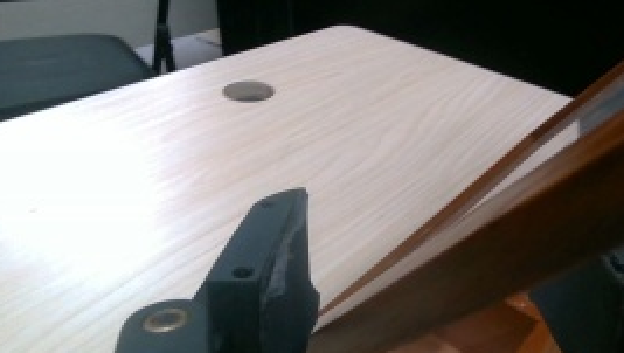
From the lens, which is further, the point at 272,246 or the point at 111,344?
the point at 111,344

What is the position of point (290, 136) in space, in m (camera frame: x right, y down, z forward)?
(-0.016, -0.034, 0.441)

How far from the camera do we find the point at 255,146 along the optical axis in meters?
0.426

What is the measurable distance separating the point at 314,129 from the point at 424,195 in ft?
0.413

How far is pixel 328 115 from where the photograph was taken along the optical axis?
477 mm

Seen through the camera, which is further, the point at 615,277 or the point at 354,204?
the point at 354,204

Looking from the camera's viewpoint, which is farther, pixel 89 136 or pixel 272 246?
pixel 89 136

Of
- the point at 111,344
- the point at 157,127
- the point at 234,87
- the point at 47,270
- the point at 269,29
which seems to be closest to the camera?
the point at 111,344

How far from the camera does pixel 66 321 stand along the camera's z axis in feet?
0.895

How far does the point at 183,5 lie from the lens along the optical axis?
2.074m

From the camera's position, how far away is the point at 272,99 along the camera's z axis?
500 mm

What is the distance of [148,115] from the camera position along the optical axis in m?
0.463

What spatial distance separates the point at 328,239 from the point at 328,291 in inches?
1.81

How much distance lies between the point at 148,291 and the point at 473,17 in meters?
0.993

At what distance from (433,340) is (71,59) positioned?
1.090m

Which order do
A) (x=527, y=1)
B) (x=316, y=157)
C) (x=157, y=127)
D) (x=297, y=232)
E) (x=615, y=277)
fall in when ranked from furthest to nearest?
(x=527, y=1)
(x=157, y=127)
(x=316, y=157)
(x=297, y=232)
(x=615, y=277)

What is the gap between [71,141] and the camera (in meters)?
0.423

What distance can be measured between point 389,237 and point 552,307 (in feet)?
0.805

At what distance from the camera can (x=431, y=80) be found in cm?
56.0

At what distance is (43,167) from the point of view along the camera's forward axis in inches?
15.38

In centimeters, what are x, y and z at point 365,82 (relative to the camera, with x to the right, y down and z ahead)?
(5.9, -10.0, 54.3)

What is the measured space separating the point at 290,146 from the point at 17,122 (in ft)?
0.736

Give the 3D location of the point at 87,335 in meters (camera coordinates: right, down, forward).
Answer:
(-0.111, 0.080, 0.265)
